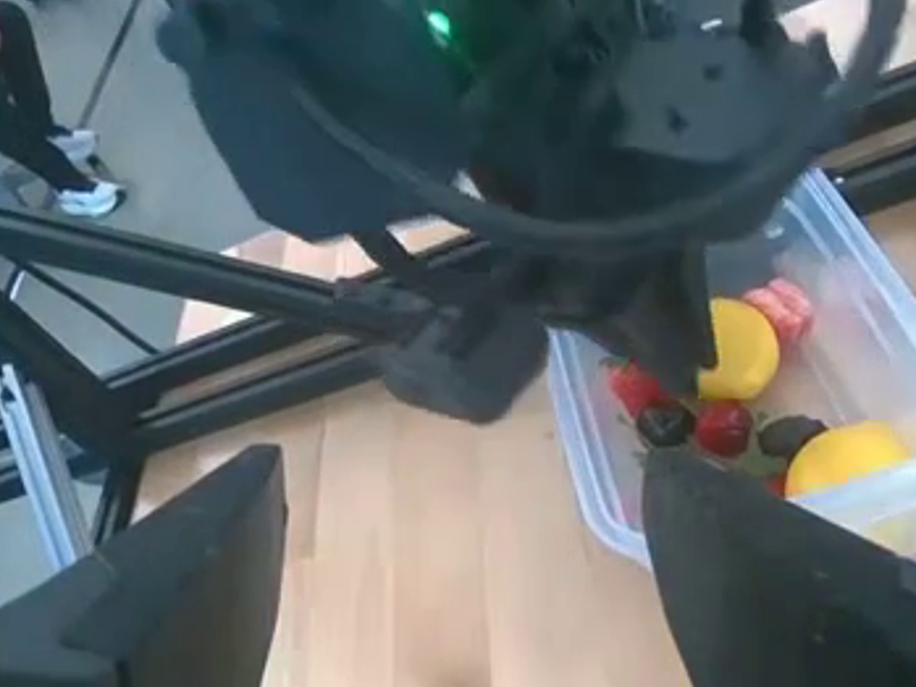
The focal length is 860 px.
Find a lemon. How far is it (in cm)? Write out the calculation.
Position in the image: (854, 449)
Edges: (789, 472), (896, 436)
Size in pixels = sqrt((896 - 789)^2 + (472 - 436)^2) = 113 px
Physical size ≈ 3.9 cm
Depth = focal length * physical size / size in pixels = 860 * 3.9 / 113 = 29.7 cm
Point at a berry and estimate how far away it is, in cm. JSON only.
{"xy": [728, 420], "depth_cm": 35.3}
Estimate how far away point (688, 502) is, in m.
0.090
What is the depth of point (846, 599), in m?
0.067
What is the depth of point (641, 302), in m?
0.288
